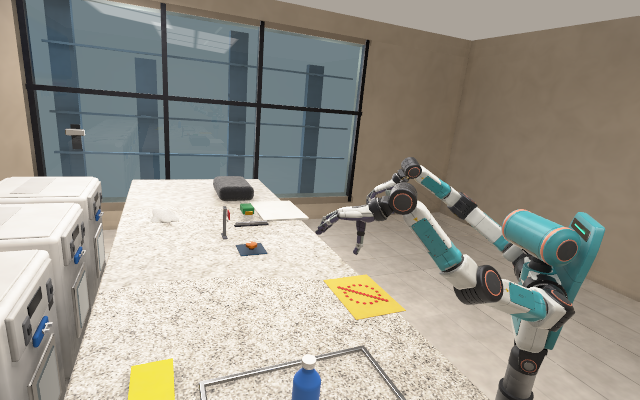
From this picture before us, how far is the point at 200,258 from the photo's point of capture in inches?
81.72

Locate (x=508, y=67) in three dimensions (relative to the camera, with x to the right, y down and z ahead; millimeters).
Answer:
(2900, -2039, 5438)

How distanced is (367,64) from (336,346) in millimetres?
4861

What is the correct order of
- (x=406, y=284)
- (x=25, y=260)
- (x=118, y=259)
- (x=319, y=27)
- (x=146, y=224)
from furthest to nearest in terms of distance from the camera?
(x=319, y=27), (x=406, y=284), (x=146, y=224), (x=118, y=259), (x=25, y=260)

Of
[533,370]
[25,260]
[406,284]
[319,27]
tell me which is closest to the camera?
[533,370]

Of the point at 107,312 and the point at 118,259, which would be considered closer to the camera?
the point at 107,312

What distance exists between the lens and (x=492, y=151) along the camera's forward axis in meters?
5.744

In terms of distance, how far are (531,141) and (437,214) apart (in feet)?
6.980

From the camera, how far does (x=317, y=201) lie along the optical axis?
18.907 feet

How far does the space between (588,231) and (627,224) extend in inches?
158.37

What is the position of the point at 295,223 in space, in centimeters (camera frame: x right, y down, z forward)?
(-19.5, 18.7, 280.7)

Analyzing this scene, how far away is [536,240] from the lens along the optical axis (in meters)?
1.150

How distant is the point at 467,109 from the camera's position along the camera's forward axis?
619.1 cm

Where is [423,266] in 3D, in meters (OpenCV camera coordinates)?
(1.295, 0.832, 4.424)

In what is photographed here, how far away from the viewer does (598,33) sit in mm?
4310

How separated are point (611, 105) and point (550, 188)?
1.219 m

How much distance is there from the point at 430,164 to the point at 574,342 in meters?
3.839

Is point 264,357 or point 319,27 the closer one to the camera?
point 264,357

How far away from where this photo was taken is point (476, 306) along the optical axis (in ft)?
11.839

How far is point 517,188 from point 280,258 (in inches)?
179.96

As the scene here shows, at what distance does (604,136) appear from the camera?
4.282m

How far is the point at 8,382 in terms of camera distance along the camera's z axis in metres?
1.370

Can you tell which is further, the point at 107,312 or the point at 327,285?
the point at 327,285
